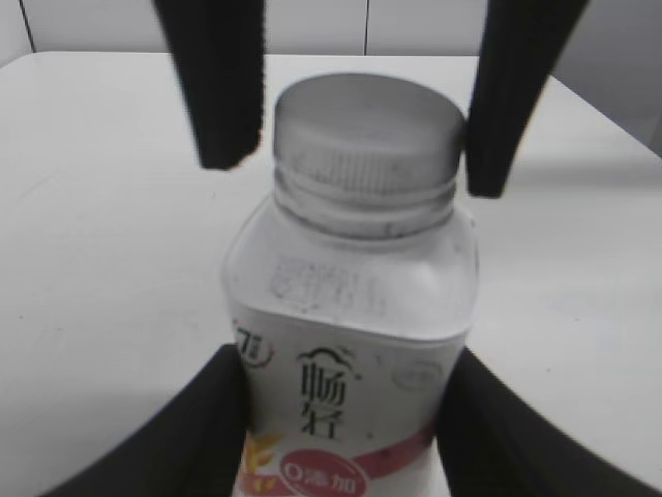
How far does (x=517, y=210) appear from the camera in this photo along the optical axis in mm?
312

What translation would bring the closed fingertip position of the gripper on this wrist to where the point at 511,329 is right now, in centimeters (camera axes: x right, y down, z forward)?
(7.8, 1.1, 11.0)

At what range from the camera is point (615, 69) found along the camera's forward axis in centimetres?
57.9

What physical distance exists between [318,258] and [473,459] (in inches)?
1.79

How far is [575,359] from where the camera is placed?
220 mm

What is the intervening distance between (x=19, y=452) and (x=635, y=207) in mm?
354

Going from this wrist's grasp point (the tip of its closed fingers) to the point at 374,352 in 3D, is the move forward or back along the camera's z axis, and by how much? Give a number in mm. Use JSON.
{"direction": "back", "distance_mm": 35}

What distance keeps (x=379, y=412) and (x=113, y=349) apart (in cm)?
16.0

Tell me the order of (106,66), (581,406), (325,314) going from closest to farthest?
(325,314) → (581,406) → (106,66)

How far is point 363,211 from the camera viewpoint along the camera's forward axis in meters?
0.084

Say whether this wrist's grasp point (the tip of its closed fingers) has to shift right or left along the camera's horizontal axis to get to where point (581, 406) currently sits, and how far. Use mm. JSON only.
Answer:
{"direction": "right", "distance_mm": 95}

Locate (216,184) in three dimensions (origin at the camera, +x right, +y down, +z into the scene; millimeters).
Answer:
(-75, -32, 326)

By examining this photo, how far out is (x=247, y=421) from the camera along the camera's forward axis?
11.1cm

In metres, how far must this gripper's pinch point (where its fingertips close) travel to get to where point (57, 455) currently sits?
0.121

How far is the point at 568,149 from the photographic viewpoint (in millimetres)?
392

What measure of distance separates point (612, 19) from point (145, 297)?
55.7 cm

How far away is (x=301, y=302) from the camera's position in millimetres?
86

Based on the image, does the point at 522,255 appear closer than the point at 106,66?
Yes

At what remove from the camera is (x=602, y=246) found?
0.291 m

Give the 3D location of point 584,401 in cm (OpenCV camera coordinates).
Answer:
(10.0, 6.6, 20.4)

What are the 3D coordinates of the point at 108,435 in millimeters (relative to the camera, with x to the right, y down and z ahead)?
(-81, 72, 184)

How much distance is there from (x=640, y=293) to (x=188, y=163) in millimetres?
280

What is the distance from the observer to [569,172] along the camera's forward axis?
1.186 feet

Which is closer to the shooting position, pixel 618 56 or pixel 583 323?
pixel 583 323

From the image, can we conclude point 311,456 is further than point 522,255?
No

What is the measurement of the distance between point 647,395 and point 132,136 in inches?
13.61

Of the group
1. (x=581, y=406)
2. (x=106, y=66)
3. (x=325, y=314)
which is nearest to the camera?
(x=325, y=314)
